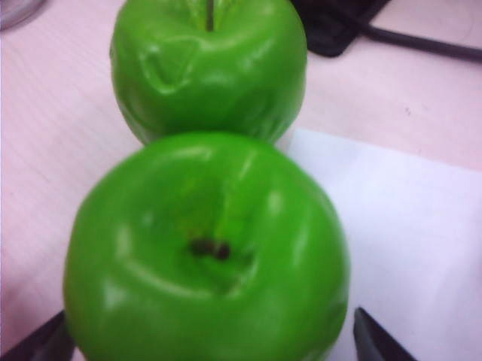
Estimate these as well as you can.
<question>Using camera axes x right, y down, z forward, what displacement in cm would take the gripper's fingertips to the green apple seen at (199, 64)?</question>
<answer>[-0.5, -7.4, 1.2]</answer>
